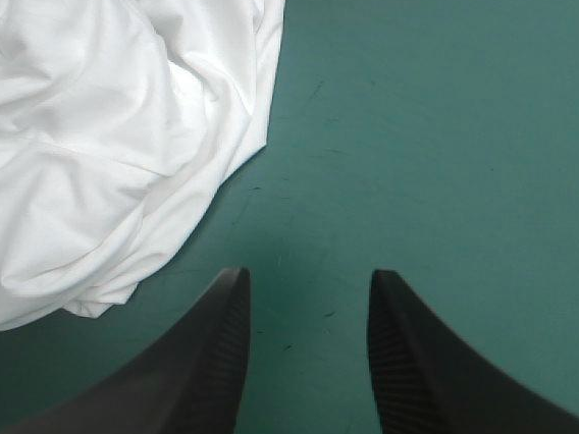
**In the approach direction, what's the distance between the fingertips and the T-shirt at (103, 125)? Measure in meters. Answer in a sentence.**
Measured along the approach axis, the fingertips are short of the T-shirt at (103, 125) by 0.168 meters.

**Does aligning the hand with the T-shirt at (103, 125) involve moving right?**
no

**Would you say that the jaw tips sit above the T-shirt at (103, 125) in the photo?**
No.

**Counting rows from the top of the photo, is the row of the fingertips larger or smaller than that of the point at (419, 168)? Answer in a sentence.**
The row number is larger for the fingertips.

